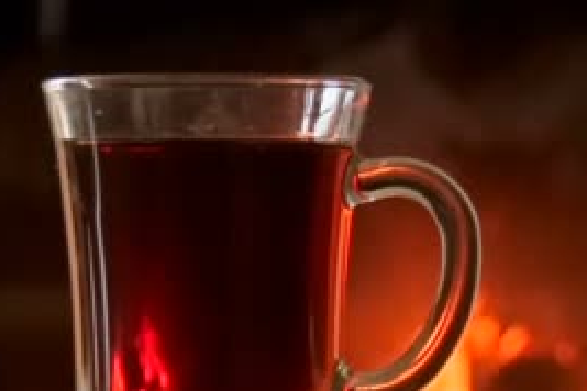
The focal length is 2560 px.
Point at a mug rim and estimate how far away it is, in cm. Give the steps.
Pixel: (205, 82)
Edge pixels: (42, 82), (368, 82)
Apparent size = 368 - 42 = 326 px
Actual size ≈ 7.5 cm
Distance from the camera = focal length · actual size / apparent size = 2560 · 7.5 / 326 = 58.9 cm
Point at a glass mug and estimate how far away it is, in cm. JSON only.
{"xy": [227, 352], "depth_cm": 59.3}
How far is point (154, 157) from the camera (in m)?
0.589
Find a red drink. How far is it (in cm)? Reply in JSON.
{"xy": [209, 315], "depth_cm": 59.2}
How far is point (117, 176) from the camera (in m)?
0.596
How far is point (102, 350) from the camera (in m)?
0.609
